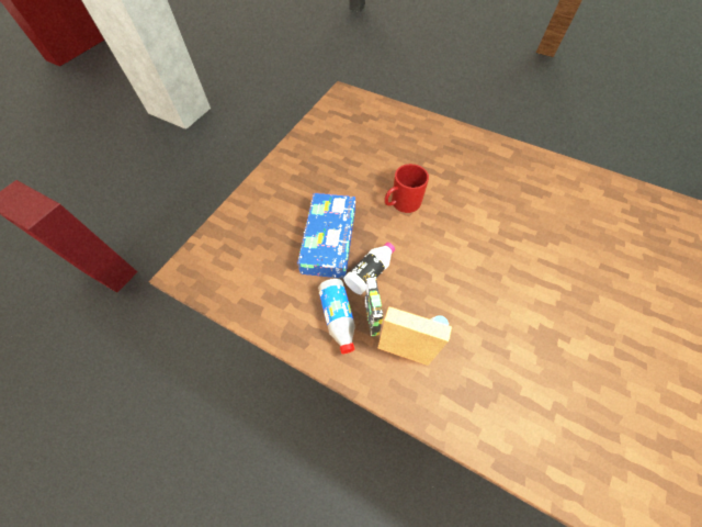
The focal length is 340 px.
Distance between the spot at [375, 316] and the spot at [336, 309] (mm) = 108
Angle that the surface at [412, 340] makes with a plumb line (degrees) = 0
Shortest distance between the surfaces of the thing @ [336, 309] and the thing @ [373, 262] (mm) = 10
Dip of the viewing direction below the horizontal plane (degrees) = 60
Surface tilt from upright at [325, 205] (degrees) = 90
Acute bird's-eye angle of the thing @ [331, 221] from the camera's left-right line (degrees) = 83
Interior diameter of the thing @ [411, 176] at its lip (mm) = 80
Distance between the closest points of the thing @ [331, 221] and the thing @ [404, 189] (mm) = 78
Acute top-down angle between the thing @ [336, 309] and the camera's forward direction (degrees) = 15
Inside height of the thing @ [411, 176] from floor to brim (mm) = 95
